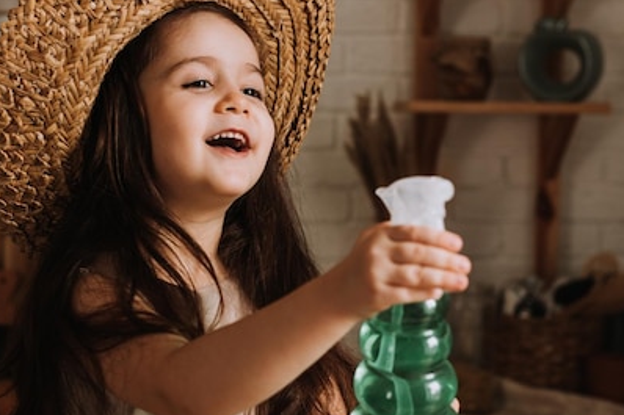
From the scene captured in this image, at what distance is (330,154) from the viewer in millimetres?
2682

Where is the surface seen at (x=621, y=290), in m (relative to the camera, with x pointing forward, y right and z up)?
(2.54, 0.59, -0.16)

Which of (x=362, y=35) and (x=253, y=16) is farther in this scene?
(x=362, y=35)

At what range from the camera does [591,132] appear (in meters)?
2.75

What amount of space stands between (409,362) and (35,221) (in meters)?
0.49

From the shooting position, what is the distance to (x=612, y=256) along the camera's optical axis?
2662 mm

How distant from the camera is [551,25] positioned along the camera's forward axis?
2565 millimetres

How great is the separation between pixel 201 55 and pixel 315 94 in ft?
0.71

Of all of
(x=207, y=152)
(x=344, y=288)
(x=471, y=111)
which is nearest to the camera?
(x=344, y=288)

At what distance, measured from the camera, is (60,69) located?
125 centimetres

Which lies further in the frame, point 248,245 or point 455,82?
point 455,82

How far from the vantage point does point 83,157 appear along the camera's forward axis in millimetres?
1330

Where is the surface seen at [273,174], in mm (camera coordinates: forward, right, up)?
(1460, -42, 36)

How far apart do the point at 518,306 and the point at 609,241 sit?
0.96 ft

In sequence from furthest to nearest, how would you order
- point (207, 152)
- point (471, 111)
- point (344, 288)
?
point (471, 111) → point (207, 152) → point (344, 288)

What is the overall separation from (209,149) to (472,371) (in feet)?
4.24

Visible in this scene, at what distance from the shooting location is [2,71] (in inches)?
49.8

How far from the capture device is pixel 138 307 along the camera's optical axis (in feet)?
3.91

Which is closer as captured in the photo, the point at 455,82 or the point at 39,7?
the point at 39,7

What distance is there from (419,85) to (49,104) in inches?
58.4

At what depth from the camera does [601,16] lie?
2.71 m

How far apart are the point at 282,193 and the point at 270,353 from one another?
514 millimetres

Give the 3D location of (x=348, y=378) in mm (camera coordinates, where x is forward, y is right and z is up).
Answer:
(1435, 40, -184)
